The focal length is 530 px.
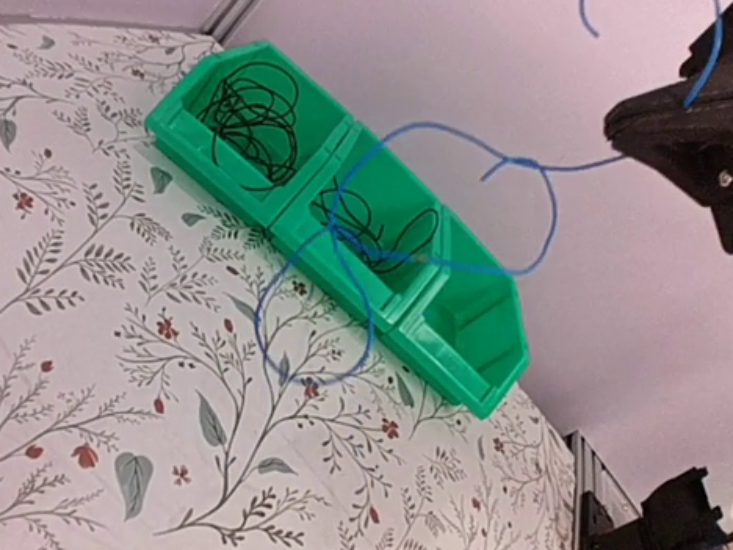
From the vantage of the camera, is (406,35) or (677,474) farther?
(677,474)

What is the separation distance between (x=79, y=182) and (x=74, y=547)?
0.729 ft

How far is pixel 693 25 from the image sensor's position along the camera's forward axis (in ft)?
1.597

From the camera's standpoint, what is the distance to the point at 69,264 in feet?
0.856

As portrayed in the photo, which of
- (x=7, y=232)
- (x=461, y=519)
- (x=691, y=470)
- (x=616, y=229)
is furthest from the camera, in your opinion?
(x=616, y=229)

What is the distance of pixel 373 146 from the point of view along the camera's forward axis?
0.507 metres

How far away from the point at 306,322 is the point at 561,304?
0.379 metres

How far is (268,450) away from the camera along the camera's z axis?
0.937ft

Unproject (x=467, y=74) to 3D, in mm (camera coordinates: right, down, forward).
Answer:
(120, -235, 591)

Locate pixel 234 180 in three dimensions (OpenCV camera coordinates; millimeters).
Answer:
(-93, -67, 368)

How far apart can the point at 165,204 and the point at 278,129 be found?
0.564ft

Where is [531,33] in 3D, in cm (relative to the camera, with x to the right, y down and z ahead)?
(19.1, -27.6, 55.3)

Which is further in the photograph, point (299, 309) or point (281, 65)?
point (281, 65)

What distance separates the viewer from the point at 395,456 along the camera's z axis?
365mm

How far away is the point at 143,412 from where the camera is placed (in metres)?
0.241

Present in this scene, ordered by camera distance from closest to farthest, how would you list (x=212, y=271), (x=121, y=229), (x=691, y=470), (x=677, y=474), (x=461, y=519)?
1. (x=121, y=229)
2. (x=212, y=271)
3. (x=461, y=519)
4. (x=691, y=470)
5. (x=677, y=474)

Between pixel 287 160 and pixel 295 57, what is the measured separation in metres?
0.241

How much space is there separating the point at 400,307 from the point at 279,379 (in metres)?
0.118

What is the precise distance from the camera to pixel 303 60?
25.47 inches

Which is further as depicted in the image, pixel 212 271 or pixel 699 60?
pixel 212 271

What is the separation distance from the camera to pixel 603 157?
1.867ft

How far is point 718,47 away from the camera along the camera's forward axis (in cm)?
17.2

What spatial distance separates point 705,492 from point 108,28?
2.394 ft
